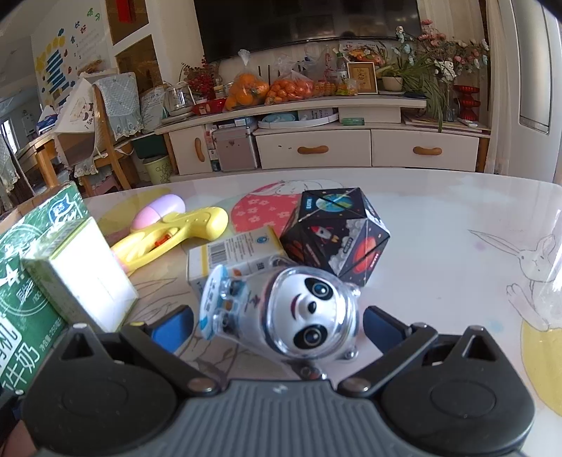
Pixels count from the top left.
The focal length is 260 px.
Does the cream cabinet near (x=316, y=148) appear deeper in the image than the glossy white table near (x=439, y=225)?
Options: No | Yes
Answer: Yes
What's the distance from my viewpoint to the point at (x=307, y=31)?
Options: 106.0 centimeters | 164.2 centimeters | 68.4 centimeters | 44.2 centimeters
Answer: 106.0 centimeters
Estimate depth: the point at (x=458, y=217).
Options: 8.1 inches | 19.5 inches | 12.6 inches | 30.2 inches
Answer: 8.1 inches
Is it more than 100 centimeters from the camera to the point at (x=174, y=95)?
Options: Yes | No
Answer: Yes
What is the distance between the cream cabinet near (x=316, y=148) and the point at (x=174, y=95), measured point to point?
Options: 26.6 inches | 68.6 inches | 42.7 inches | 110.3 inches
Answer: 42.7 inches
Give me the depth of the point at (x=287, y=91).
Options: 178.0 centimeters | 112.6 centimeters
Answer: 112.6 centimeters
